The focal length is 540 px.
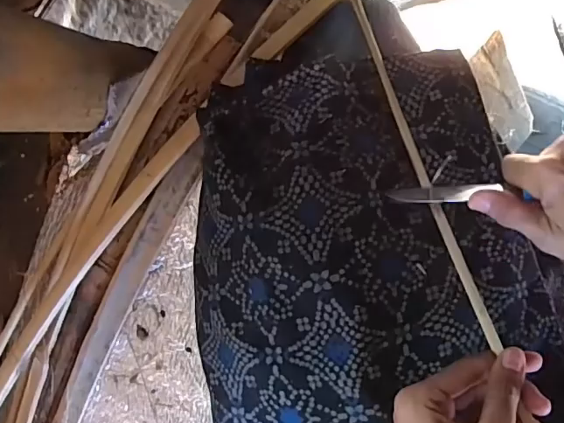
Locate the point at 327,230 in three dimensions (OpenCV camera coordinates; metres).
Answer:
(0.026, 0.011, 0.315)

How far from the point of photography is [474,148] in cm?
34.4

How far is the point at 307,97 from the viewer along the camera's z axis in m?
0.345

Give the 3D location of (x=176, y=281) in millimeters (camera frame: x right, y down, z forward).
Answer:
(-98, 61, 481)

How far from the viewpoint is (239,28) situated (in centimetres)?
42.8

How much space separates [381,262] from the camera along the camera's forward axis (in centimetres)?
31.2

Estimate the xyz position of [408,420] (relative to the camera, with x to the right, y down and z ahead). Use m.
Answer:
(0.064, 0.113, 0.268)

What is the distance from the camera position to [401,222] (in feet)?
1.061

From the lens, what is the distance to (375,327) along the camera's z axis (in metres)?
0.302

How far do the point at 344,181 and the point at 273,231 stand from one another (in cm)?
5.2

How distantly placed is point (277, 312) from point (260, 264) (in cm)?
3.1

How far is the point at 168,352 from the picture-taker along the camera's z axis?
488 mm

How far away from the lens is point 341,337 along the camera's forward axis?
306 millimetres

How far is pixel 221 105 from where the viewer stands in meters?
0.359
